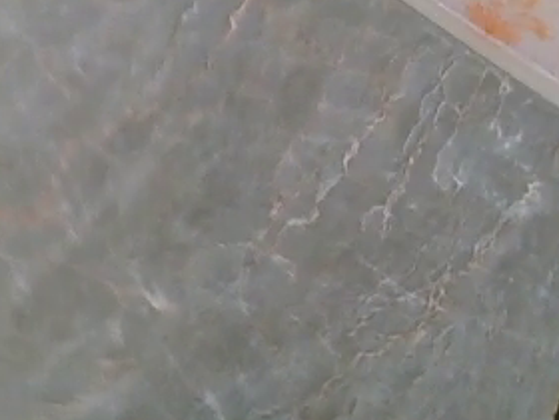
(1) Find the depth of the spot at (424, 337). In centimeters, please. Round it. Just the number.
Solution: 26
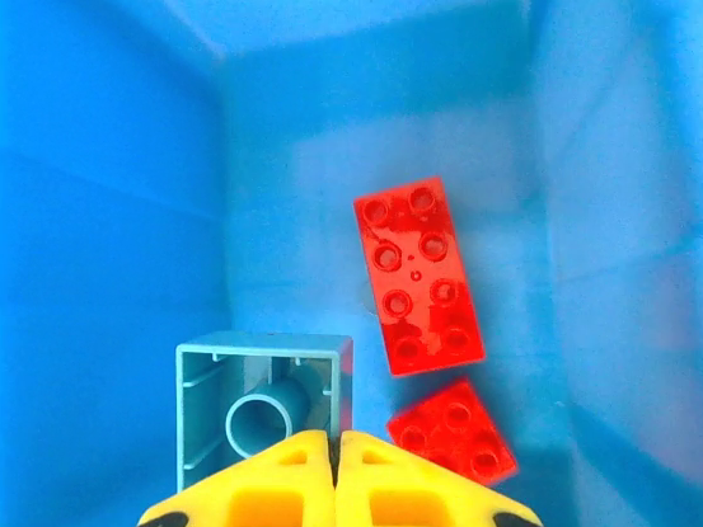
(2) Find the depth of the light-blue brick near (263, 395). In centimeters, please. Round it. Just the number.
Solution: 10
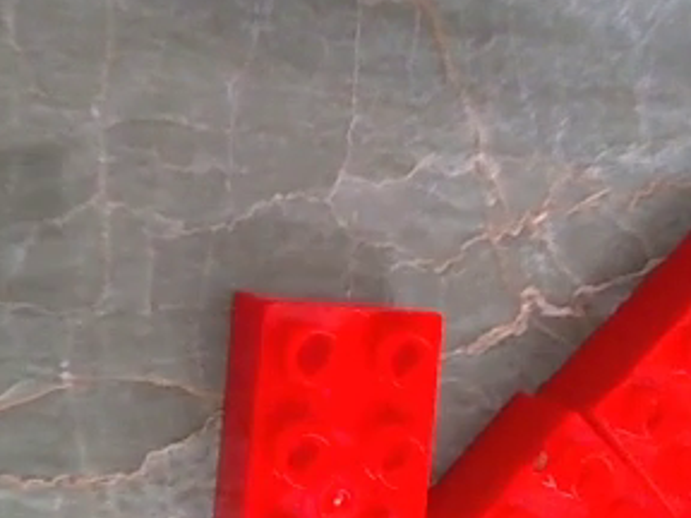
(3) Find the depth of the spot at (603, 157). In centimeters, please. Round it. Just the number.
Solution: 19
